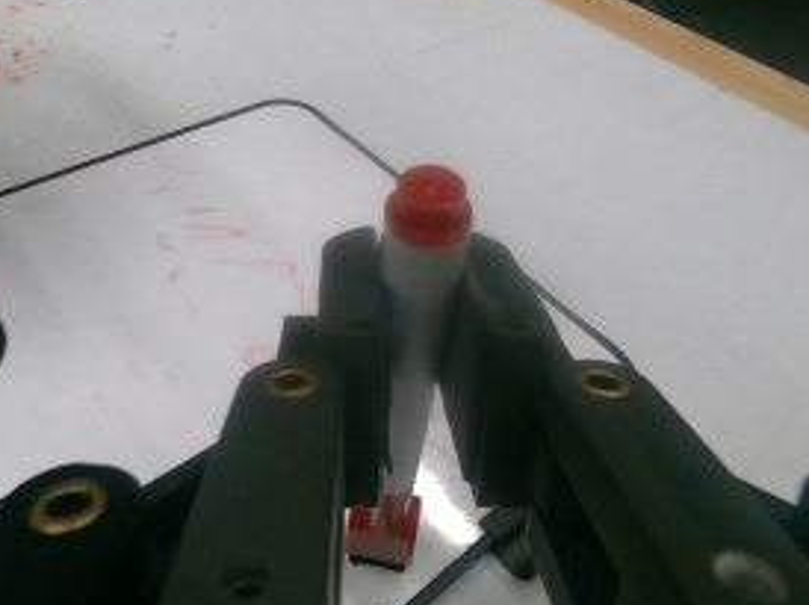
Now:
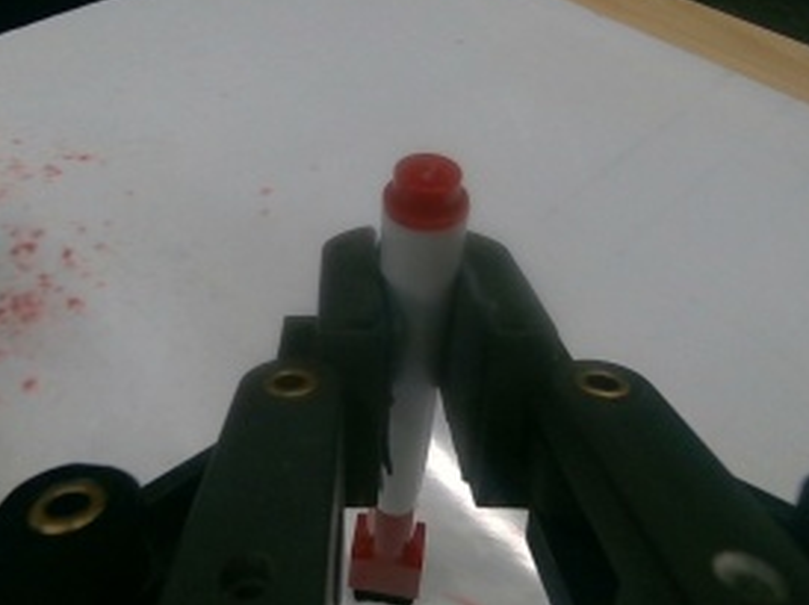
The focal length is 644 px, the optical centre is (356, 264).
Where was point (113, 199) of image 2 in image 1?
[57, 28]
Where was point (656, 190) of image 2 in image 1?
[464, 63]
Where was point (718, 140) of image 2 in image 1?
[525, 41]
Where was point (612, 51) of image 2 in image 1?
out of view
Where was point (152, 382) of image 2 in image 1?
[62, 123]
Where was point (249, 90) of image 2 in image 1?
out of view
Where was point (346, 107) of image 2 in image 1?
out of view
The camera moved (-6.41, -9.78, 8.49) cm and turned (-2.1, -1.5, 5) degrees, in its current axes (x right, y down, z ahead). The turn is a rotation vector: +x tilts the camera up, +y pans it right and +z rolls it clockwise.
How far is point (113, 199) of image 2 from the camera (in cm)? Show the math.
In image 1: (57, 28)
Lens distortion: small
Without the rotation = (57, 28) rotated by (2.1, 1.5, -5) degrees = (53, 30)
Disparity in y = 30 - 199 = -169 px
Pixels from centre = 30 - 264 = -234 px
Depth = (focal length * move down - pixels from centre * move ahead) / disparity = (644 * (-9.78) - (-234) * 8.49) / (-169) = (-6298.32 - (-1986.66)) / (-169) = -4311.66 / (-169) = 25.5 cm
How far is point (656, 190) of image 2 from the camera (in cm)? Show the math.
In image 1: (464, 63)
Lens distortion: small
Without the rotation = (464, 63) rotated by (2.1, 1.5, -5) degrees = (464, 26)
Disparity in x = 464 - 656 = -192 px
Pixels from centre = 464 - 356 = 108 px
Depth = (focal length * move right - pixels from centre * move ahead) / disparity = (644 * (-6.41) - 108 * 8.49) / (-192) = (-4128.04 - 916.92) / (-192) = -5044.96 / (-192) = 26.3 cm
